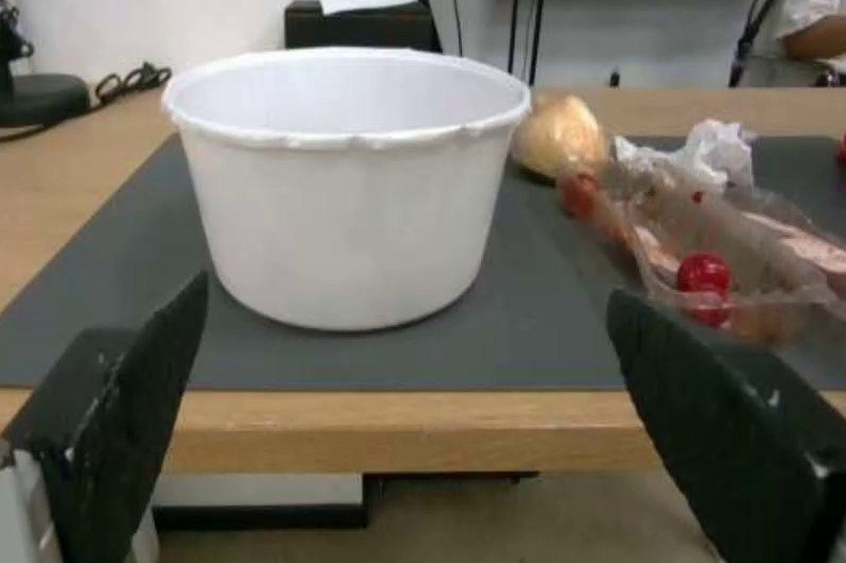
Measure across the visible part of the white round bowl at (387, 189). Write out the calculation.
True size: about 17.9 cm
Edge pixels: (194, 189), (499, 189)
Size in pixels = 499 - 194 = 305 px
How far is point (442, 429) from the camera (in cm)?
26.9
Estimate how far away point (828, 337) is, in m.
0.295
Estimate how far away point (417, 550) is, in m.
1.202
